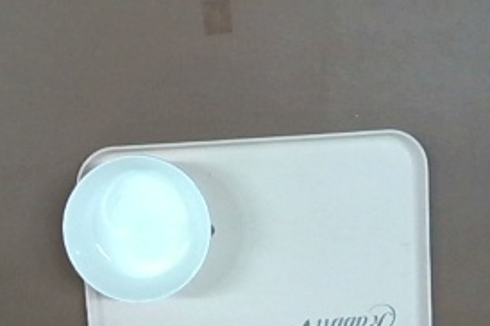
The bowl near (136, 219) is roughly 12.0cm across.
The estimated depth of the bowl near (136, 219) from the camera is 59.3cm.
